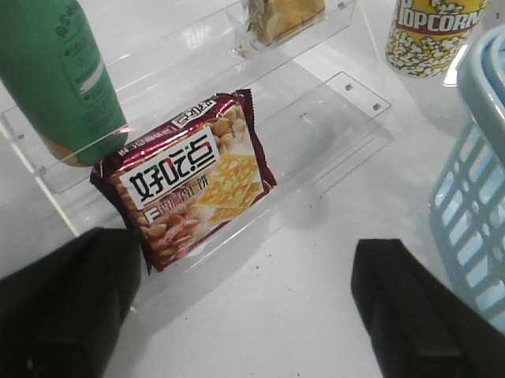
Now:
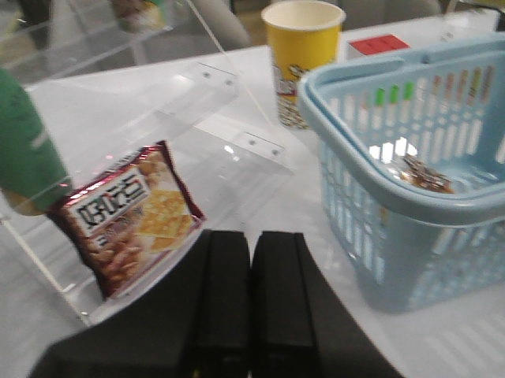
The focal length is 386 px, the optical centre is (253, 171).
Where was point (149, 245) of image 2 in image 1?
[208, 217]
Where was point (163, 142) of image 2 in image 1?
[247, 90]
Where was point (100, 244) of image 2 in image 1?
[152, 218]
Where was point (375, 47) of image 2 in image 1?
out of view
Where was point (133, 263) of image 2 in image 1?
[187, 237]
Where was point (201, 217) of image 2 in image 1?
[273, 183]
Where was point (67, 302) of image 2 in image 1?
hidden
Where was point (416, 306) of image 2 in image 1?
out of view
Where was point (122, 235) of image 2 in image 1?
[179, 207]
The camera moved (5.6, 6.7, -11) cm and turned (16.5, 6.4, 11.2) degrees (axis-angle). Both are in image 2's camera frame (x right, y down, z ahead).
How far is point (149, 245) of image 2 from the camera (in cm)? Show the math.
In image 1: (208, 217)
Lens distortion: small
With the camera's turn undone = (208, 217) rotated by (-16.5, -6.4, -11.2) degrees = (180, 352)
Disparity in y = 352 - 245 = 107 px
Pixels from centre = 352 - 171 = 181 px
Depth = (focal length × move down - pixels from centre × move ahead) / disparity = (386 × 6.7 - 181 × (-11)) / 107 = (2586.2 - (-1991)) / 107 = 4577.2 / 107 = 42.8 cm
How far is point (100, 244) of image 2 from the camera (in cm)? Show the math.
In image 1: (152, 218)
Lens distortion: small
With the camera's turn undone = (152, 218) rotated by (-16.5, -6.4, -11.2) degrees = (117, 369)
Disparity in y = 369 - 244 = 125 px
Pixels from centre = 369 - 171 = 198 px
Depth = (focal length × move down - pixels from centre × move ahead) / disparity = (386 × 6.7 - 198 × (-11)) / 125 = (2586.2 - (-2178)) / 125 = 4764.2 / 125 = 38.1 cm
